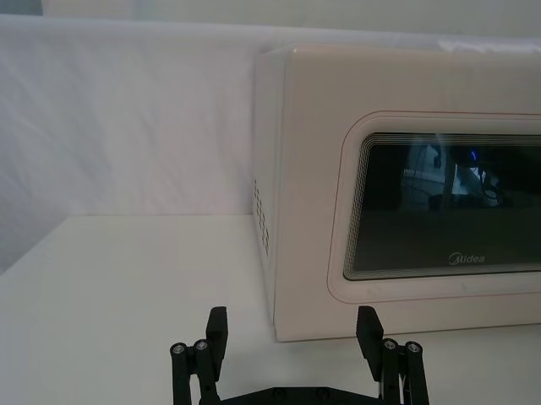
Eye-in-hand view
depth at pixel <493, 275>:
29.3 cm
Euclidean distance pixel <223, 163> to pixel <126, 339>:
30.2 cm
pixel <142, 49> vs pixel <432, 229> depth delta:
18.3 cm
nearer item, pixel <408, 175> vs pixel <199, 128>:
Pixel <408, 175>
